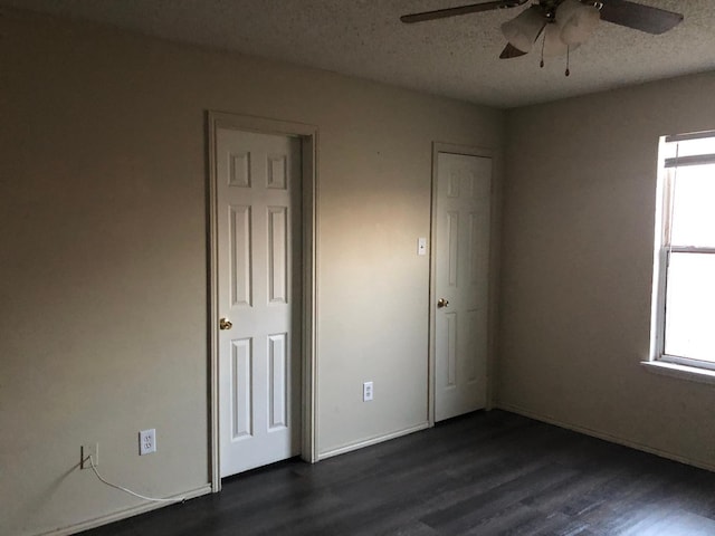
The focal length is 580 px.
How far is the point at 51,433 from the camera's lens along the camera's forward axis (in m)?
2.66

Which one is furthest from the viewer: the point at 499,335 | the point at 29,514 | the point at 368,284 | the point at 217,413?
the point at 499,335

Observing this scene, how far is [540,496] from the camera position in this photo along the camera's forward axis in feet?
10.4

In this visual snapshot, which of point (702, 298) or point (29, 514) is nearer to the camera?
point (29, 514)

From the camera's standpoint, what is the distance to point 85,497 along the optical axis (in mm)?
2752

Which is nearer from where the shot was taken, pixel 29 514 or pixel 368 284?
pixel 29 514

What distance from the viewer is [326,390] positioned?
3.62 meters

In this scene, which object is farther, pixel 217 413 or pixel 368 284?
pixel 368 284

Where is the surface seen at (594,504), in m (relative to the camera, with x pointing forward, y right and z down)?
(3.09, 1.26, 1.25)

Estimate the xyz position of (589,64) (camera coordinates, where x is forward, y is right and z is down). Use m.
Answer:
(3.29, 1.31, -1.15)

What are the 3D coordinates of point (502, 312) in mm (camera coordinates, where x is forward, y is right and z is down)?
(4645, 1152, 351)

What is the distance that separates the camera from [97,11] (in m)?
2.54

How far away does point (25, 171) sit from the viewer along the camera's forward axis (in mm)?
2545

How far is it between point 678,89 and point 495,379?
8.00 ft

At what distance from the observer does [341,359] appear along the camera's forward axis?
12.1 ft

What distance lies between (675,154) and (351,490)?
9.39ft

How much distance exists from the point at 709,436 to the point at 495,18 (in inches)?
108

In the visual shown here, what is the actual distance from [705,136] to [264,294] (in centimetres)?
282

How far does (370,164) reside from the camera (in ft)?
12.2

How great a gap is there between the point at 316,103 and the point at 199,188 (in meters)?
0.91

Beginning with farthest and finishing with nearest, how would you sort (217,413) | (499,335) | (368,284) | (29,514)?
(499,335), (368,284), (217,413), (29,514)

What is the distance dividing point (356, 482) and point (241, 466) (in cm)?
67

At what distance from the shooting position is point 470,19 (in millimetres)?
2594
